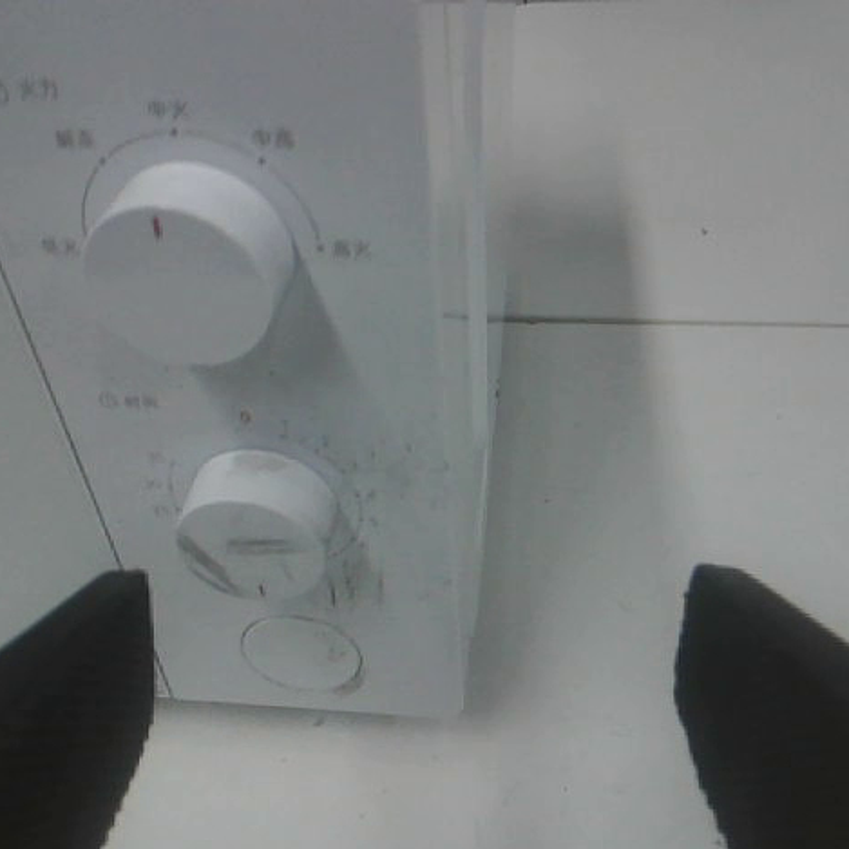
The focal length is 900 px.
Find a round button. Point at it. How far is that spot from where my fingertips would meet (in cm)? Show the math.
Where the fingertips would meet: at (415, 633), depth ≈ 12.0 cm
Round button: at (190, 254), depth ≈ 16.7 cm
Ahead = object depth − fingertip depth = 16.7 − 12.0 = 4.7 cm
Right of the fingertips ≈ -4.1 cm
Down from the fingertips ≈ -5.8 cm
Total distance = √(ahead² + right² + down²) = √(4.7² + (-4.1)² + (-5.8)²) = 8.5 cm
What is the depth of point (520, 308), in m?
0.502
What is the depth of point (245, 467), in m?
0.216
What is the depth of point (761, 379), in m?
0.446
